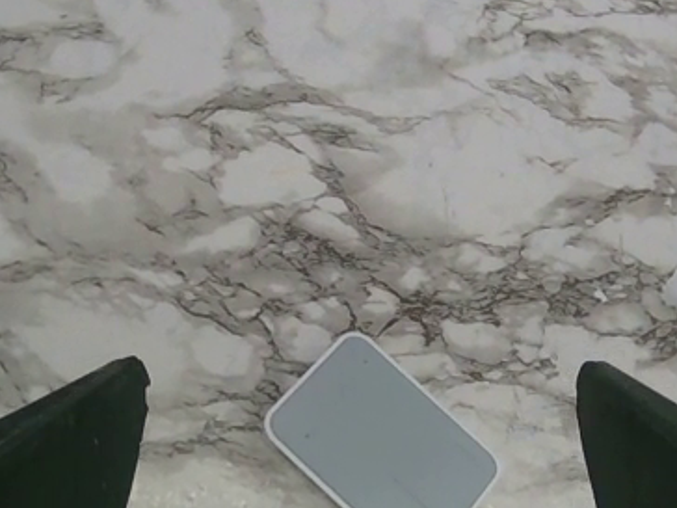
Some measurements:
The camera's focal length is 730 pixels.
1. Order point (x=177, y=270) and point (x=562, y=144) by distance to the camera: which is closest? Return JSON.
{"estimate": "point (x=177, y=270)"}
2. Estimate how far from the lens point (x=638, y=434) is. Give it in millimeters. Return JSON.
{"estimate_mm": 108}
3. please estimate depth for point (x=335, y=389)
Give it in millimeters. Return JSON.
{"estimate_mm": 349}
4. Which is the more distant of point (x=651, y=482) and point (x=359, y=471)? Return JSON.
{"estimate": "point (x=359, y=471)"}
